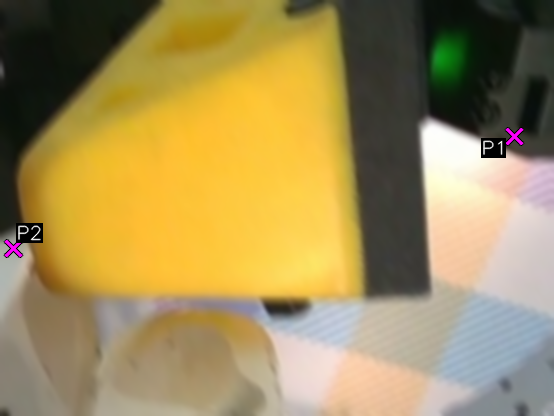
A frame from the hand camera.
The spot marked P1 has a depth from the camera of 24.1 centimetres.
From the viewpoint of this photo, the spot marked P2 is 7.6 centimetres away.
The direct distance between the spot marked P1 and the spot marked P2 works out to 19.1 centimetres.
